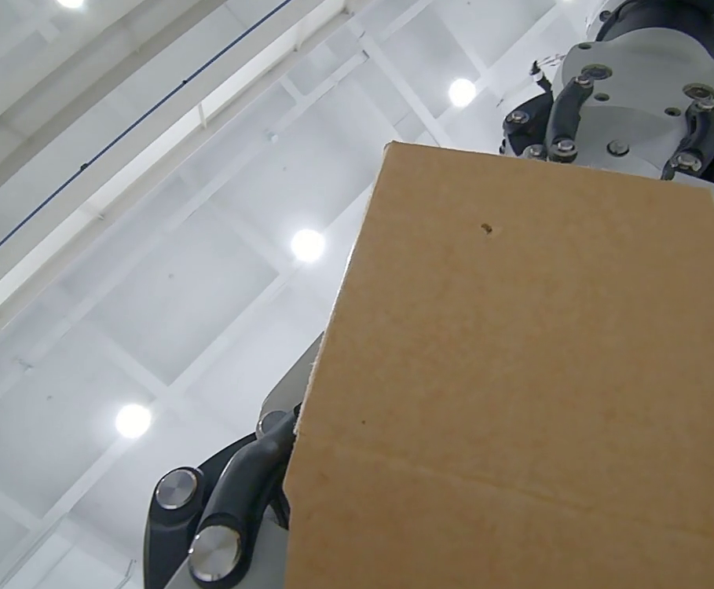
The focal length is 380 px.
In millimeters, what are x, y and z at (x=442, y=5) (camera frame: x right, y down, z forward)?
(808, -2800, 3517)

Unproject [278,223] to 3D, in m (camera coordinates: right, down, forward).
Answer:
(-0.788, -0.680, 3.670)

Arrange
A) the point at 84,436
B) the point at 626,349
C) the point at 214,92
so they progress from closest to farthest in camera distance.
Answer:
the point at 626,349, the point at 214,92, the point at 84,436

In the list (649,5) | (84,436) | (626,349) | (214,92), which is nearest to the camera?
(626,349)

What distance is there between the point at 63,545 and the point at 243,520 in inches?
202.84

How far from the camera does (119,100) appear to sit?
3005 mm

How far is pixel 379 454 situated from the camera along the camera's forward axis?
0.053 meters

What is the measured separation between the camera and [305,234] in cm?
371.2

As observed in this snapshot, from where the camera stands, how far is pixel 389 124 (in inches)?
144.64

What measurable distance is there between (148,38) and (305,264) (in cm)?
217.1

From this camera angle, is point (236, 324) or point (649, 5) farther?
point (236, 324)

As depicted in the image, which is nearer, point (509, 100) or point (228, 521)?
point (228, 521)

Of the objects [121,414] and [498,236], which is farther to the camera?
[121,414]

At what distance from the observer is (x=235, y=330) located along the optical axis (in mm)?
3710

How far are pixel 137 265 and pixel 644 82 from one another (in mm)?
4003

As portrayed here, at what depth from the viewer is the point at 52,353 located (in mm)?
3440

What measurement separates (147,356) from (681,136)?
4.147 m

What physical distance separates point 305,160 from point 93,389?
2.928 meters

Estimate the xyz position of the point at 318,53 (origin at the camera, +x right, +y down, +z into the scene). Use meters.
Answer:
(-0.381, -2.241, 3.461)

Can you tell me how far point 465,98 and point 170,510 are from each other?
4263mm

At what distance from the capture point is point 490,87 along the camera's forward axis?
3685mm

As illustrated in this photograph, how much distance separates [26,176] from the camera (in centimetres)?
293.4

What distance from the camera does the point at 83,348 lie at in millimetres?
3489
